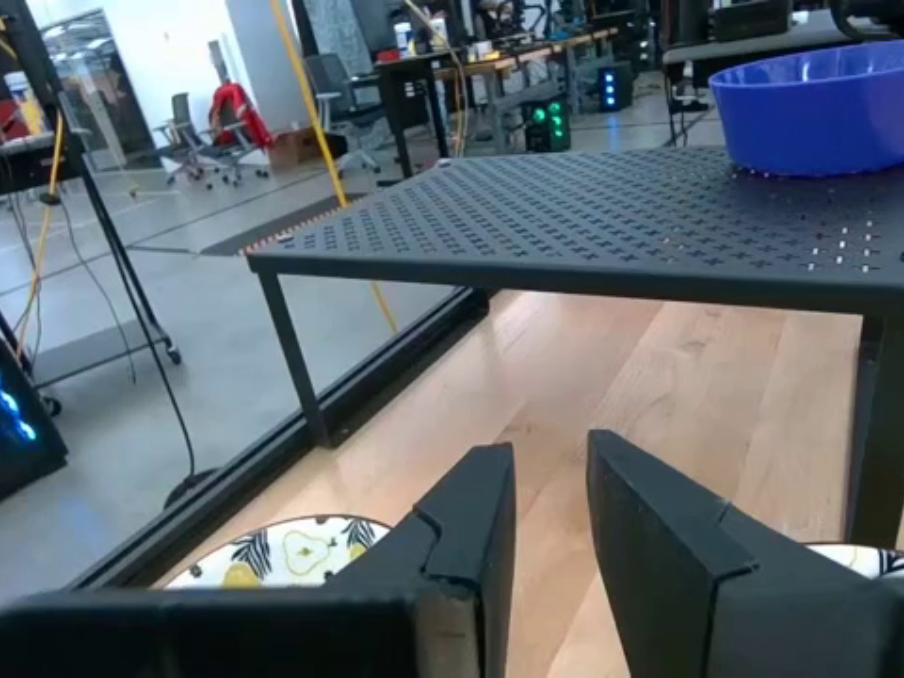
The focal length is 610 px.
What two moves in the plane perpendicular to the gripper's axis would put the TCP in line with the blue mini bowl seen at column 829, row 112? Go 14.1 centimetres to the right and 6.1 centimetres up.
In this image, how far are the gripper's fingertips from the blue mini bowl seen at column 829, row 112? Close to 24.4 centimetres.
